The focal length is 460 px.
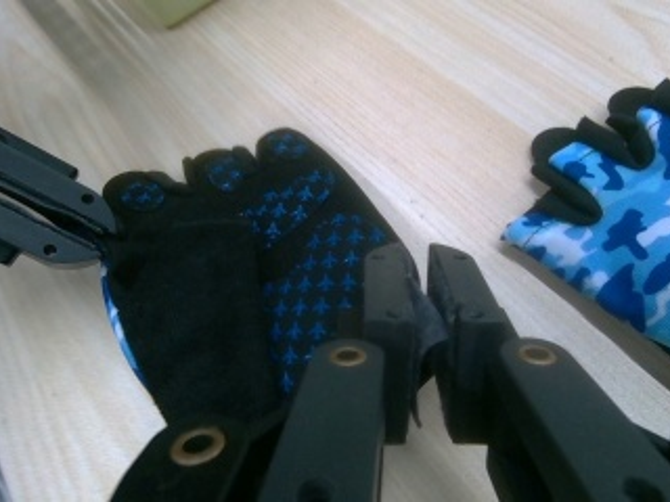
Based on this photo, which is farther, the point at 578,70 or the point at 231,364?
the point at 578,70

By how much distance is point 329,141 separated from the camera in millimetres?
167

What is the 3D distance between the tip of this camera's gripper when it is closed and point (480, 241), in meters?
0.039

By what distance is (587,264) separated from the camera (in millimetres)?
117

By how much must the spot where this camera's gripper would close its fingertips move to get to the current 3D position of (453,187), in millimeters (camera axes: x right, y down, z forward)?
(21, -30, 37)

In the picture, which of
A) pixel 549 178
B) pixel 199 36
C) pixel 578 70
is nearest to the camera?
pixel 549 178

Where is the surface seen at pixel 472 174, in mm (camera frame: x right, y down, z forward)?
(46, -26, 148)

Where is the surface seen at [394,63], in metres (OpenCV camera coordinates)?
(0.024, -0.074, 0.178)

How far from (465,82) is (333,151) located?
5.6 cm

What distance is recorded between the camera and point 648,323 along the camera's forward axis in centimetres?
10.5

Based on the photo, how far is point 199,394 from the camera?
0.114 metres

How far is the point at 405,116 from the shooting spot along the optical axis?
0.542 ft

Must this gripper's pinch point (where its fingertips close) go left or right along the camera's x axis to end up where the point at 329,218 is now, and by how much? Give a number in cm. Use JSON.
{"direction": "left", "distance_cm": 1.9}

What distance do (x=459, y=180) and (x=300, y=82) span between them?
79mm

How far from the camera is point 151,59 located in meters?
0.209

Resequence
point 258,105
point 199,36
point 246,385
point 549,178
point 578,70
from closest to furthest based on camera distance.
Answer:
point 246,385 < point 549,178 < point 578,70 < point 258,105 < point 199,36

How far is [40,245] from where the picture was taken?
133 mm

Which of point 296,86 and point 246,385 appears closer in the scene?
point 246,385

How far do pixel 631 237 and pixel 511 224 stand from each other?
0.031 meters

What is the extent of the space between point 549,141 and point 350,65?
0.084 m

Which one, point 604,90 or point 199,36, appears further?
point 199,36

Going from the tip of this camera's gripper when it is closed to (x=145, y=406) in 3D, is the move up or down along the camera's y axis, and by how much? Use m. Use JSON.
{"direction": "down", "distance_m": 0.037}

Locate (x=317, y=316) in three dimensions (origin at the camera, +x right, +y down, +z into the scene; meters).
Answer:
(-0.004, 0.016, 0.113)

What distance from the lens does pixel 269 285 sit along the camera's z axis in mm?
131

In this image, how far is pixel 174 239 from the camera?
0.458 ft

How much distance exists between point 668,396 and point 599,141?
7.5 cm

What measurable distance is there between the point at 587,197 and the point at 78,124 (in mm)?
198
